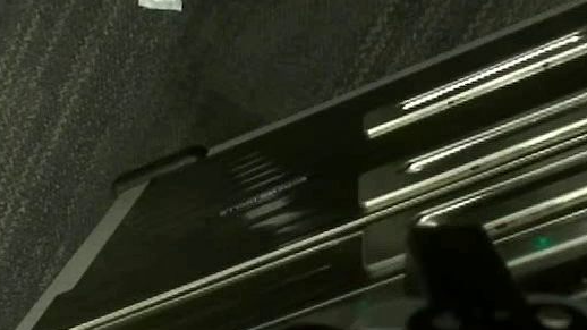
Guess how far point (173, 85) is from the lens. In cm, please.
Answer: 103.0 cm
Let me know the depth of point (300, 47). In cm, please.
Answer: 101.3 cm
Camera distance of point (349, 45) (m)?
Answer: 1.011 m
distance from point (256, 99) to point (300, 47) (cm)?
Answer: 8.2 cm
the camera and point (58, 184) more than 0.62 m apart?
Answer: yes
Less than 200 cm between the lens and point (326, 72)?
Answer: yes
